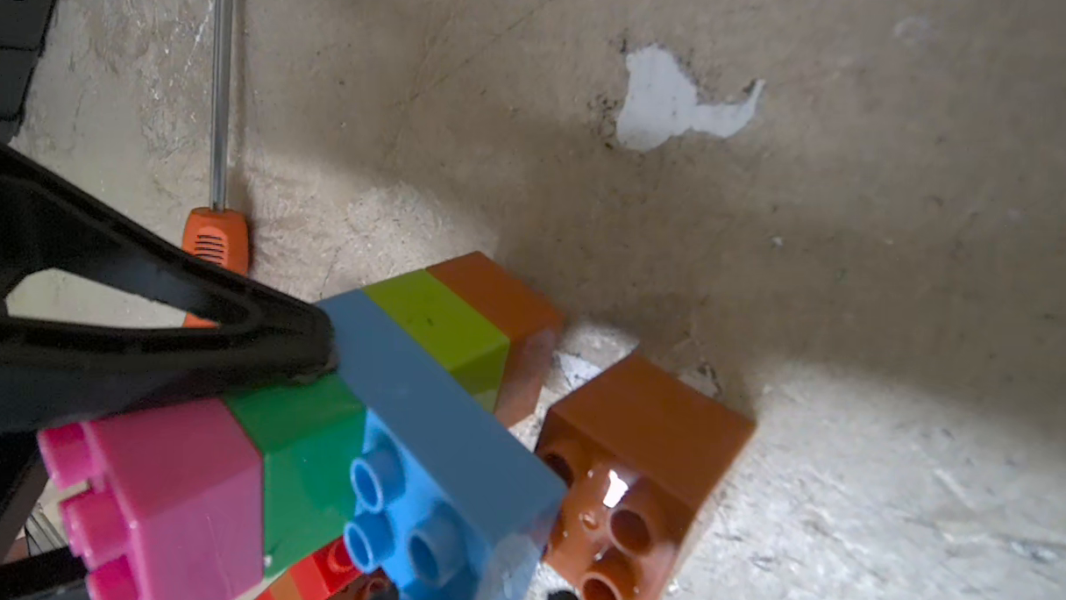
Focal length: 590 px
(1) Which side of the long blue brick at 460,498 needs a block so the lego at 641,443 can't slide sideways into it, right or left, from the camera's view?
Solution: right
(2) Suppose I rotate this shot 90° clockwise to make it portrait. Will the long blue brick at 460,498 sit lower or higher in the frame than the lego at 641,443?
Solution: higher
